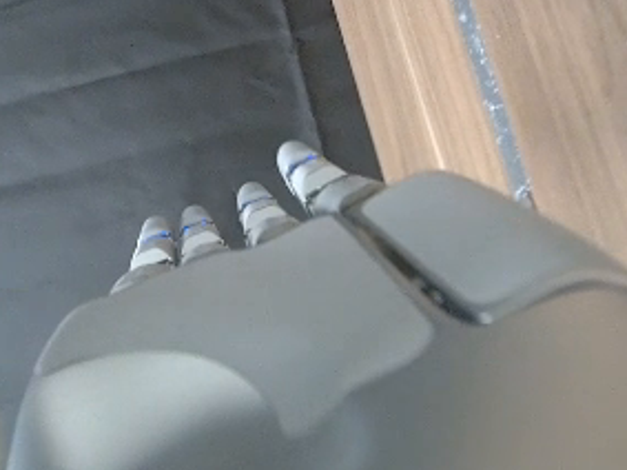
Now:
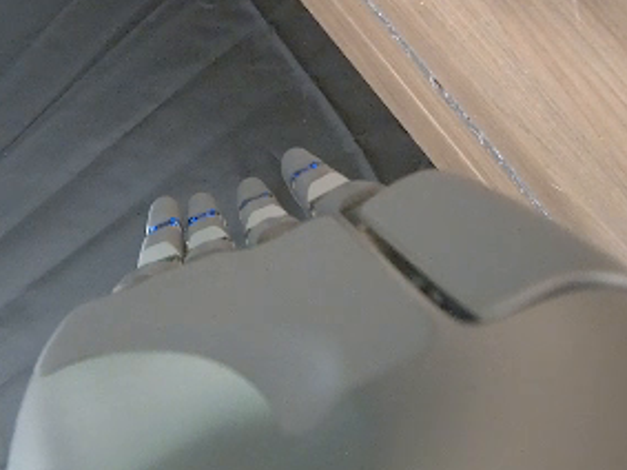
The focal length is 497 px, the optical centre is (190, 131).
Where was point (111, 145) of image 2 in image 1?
[50, 92]
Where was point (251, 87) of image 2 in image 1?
[242, 104]
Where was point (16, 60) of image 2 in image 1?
out of view
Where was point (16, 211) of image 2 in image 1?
out of view
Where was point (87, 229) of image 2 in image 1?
out of view
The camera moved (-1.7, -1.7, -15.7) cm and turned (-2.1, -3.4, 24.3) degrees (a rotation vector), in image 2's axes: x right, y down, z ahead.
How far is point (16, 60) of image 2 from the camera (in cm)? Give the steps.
Match in image 1: out of view, so can't triangulate
Estimated depth ≈ 75.3 cm
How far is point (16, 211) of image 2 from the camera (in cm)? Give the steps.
Match in image 1: out of view, so can't triangulate
Estimated depth ≈ 76.0 cm
